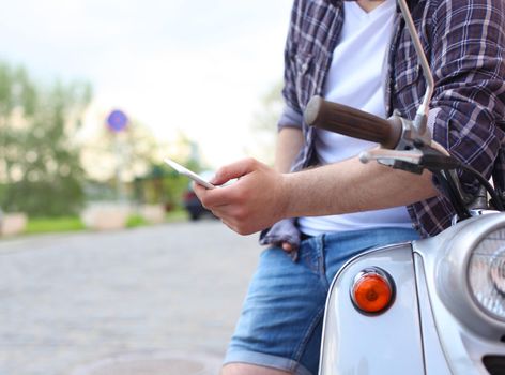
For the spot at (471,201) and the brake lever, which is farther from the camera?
spot at (471,201)
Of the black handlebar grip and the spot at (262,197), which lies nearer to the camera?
black handlebar grip
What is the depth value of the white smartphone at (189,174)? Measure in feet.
4.6
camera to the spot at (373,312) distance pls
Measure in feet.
4.6
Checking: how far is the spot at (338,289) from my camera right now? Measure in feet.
4.8
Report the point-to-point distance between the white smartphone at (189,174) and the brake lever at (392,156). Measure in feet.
1.0
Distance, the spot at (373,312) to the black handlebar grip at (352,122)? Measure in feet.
0.9
